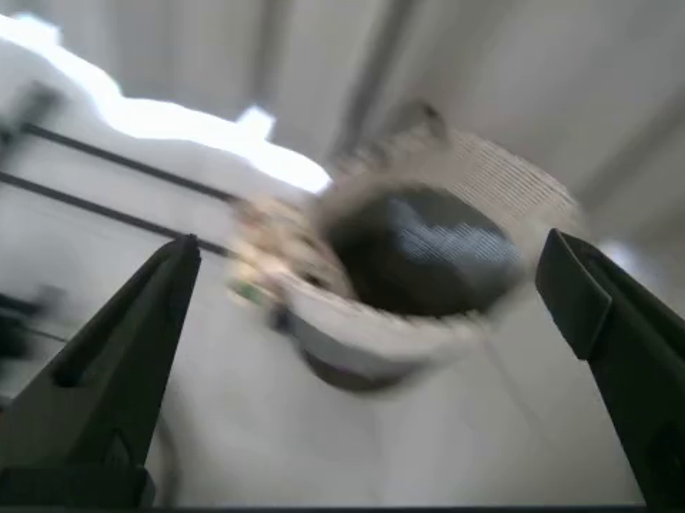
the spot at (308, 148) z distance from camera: 1202 mm
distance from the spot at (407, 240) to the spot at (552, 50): 472 mm
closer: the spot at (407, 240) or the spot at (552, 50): the spot at (552, 50)
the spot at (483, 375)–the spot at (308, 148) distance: 721 mm
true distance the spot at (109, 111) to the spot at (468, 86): 873 mm
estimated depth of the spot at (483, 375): 1128 mm
